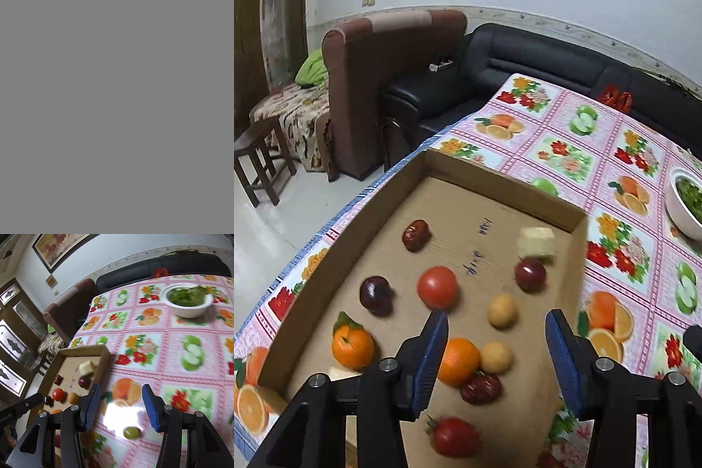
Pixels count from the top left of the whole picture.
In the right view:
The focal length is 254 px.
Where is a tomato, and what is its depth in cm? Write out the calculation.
Location: (438, 288)
Opposite edges: (417, 288), (459, 288)
Apparent size = 459 - 417 = 42 px
Actual size ≈ 3.4 cm
Depth = focal length × actual size / apparent size = 254 × 3.4 / 42 = 20.6 cm
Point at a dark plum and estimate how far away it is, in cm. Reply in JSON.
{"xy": [376, 293], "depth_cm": 18.1}
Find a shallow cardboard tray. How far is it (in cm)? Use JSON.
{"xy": [500, 178], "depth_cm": 27.0}
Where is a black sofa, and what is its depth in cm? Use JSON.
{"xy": [550, 64], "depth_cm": 109.0}
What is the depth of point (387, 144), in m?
1.227
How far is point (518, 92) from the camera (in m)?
0.424
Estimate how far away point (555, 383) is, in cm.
16.3
